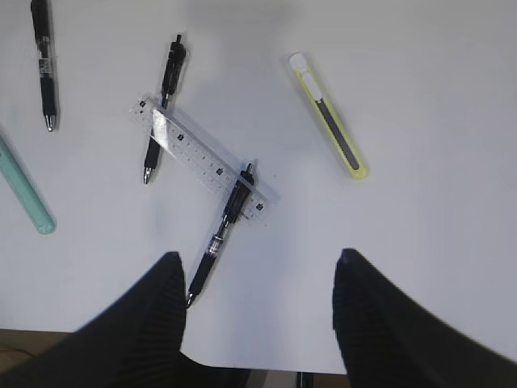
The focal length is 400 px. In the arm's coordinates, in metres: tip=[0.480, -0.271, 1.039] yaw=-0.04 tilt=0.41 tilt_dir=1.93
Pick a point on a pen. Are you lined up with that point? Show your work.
Pen: pixel (241, 191)
Going straight down, the gripper lands at: (296, 192)
Error right in the picture ≈ -0.050 m
Error up in the picture ≈ 0.002 m
Picture right, in the arm's axes = (cos(yaw), sin(yaw)) = (cos(-0.04), sin(-0.04)) = (0.999, -0.040)
Picture up, in the arm's axes = (-sin(yaw), cos(yaw)) = (0.040, 0.999)
Move = error right × picture right + error up × picture up = -0.050 × (0.999, -0.040) + 0.002 × (0.040, 0.999) = (-0.050, 0.004) m
New position = tip + move = (0.480, -0.271) + (-0.050, 0.004) = (0.430, -0.267) m
Length of the move = √((-0.050)² + 0.004²) = 0.050 m
Lined up (within 0.02 m)? 0.050 ≥ 0.02, so no
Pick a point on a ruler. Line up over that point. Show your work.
Ruler: pixel (214, 173)
Going straight down, the gripper lands at: (296, 192)
Error right in the picture ≈ -0.076 m
Error up in the picture ≈ 0.019 m
Picture right, in the arm's axes = (cos(yaw), sin(yaw)) = (cos(-0.04), sin(-0.04)) = (0.999, -0.040)
Picture up, in the arm's axes = (-sin(yaw), cos(yaw)) = (0.040, 0.999)
Move = error right × picture right + error up × picture up = -0.076 × (0.999, -0.040) + 0.019 × (0.040, 0.999) = (-0.075, 0.022) m
New position = tip + move = (0.480, -0.271) + (-0.075, 0.022) = (0.405, -0.249) m
Length of the move = √((-0.075)² + 0.022²) = 0.078 m
Lined up before the move (within 0.02 m)? 0.078 ≥ 0.02, so no
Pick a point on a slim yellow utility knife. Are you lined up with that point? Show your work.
Slim yellow utility knife: pixel (305, 76)
Going straight down, the gripper lands at: (296, 192)
Error right in the picture ≈ 0.008 m
Error up in the picture ≈ 0.106 m
Picture right, in the arm's axes = (cos(yaw), sin(yaw)) = (cos(-0.04), sin(-0.04)) = (0.999, -0.040)
Picture up, in the arm's axes = (-sin(yaw), cos(yaw)) = (0.040, 0.999)
Move = error right × picture right + error up × picture up = 0.008 × (0.999, -0.040) + 0.106 × (0.040, 0.999) = (0.012, 0.106) m
New position = tip + move = (0.480, -0.271) + (0.012, 0.106) = (0.492, -0.165) m
Length of the move = √(0.012² + 0.106²) = 0.107 m
Lined up (within 0.02 m)? 0.107 ≥ 0.02, so no
